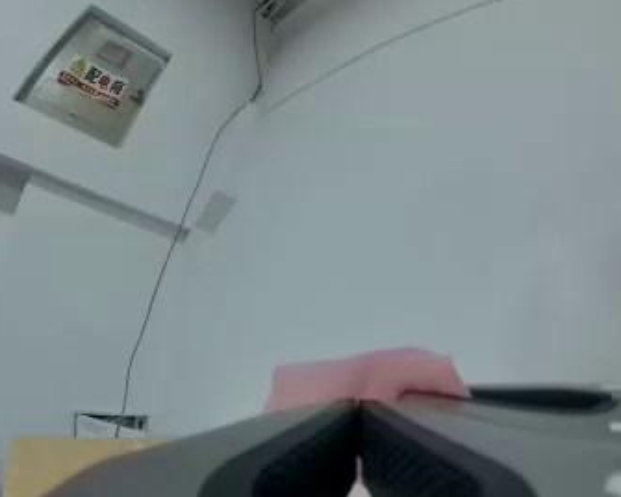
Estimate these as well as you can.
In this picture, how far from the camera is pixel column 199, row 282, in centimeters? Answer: 120
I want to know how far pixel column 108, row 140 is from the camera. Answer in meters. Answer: 1.00
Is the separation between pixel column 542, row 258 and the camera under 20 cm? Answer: No.
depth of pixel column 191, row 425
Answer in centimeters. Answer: 95
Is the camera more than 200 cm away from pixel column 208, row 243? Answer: No.
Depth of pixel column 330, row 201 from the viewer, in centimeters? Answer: 80
